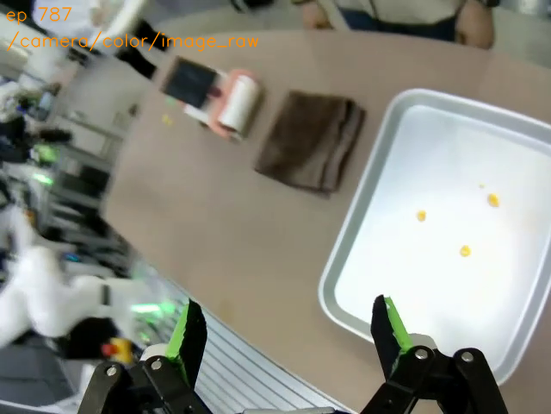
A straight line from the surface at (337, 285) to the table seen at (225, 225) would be 25.1 cm long.
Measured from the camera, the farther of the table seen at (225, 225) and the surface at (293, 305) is the table seen at (225, 225).
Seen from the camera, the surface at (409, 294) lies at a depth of 38.5 cm.
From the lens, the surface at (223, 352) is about 70.9 cm away.
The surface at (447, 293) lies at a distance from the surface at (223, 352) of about 54.8 cm.
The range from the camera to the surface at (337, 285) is 43.6 cm.
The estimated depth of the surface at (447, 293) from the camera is 35.7 cm.
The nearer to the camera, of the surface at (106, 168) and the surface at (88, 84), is the surface at (106, 168).
